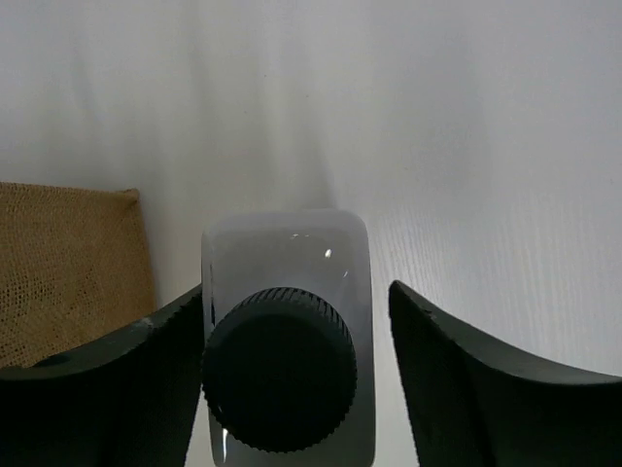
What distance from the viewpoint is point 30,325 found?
168mm

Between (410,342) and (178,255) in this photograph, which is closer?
(410,342)

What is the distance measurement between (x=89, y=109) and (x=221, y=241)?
219mm

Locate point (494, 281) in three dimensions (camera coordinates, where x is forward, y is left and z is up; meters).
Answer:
(0.257, -0.124, -0.030)

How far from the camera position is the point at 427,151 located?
10.01 inches

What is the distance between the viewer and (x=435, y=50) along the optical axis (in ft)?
0.823

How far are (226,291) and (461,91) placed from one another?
0.730ft

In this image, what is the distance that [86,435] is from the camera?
64 millimetres

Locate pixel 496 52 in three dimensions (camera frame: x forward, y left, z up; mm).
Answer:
(250, -123, 122)

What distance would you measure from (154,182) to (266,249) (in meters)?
0.190

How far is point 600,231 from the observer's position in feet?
0.827

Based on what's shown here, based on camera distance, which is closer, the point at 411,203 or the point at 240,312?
the point at 240,312

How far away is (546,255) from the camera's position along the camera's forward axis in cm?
25.4

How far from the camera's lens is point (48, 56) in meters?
0.259

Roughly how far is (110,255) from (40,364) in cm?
16.5

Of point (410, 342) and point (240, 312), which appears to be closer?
point (240, 312)

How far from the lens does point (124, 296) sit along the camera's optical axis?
233 millimetres

